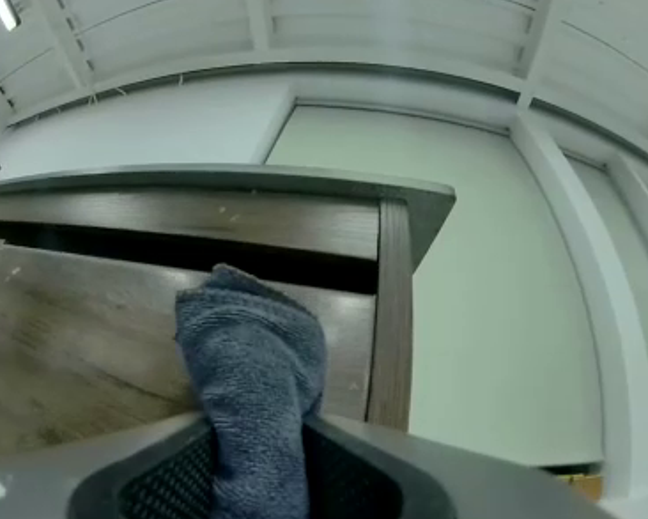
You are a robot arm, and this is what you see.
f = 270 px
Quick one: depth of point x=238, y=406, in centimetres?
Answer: It's 8.1 centimetres away.
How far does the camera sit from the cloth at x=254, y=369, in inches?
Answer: Close to 3.5 inches.
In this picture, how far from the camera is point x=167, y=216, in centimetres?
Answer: It's 16.6 centimetres away.
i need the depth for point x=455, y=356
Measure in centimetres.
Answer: Close to 76.1 centimetres.
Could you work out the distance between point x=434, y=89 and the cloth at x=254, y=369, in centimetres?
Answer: Around 204.6 centimetres, point to point.
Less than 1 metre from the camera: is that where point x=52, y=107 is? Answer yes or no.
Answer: No
